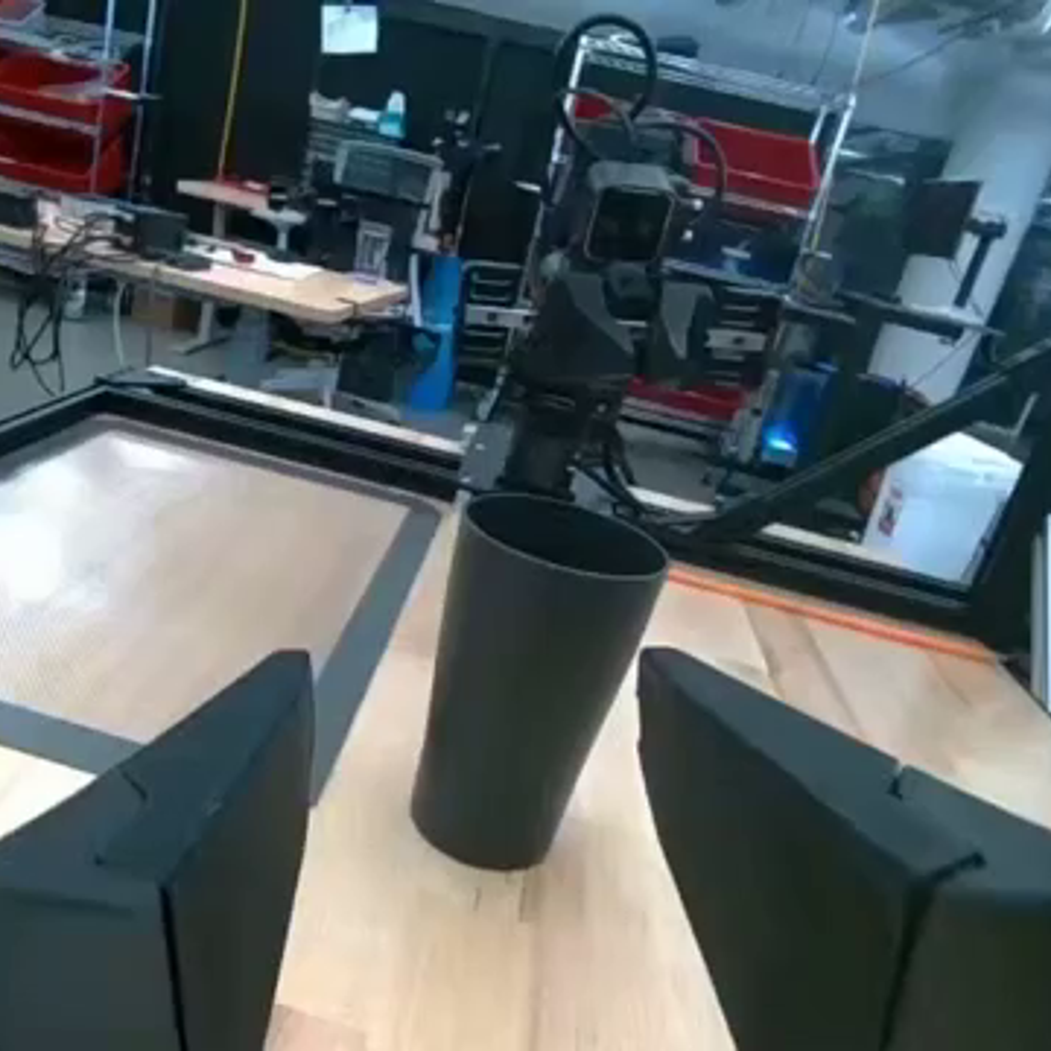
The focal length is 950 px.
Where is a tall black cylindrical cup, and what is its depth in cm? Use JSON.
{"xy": [559, 570], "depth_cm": 30.5}
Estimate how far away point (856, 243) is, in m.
3.384
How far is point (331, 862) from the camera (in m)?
0.349
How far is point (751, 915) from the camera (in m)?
0.079
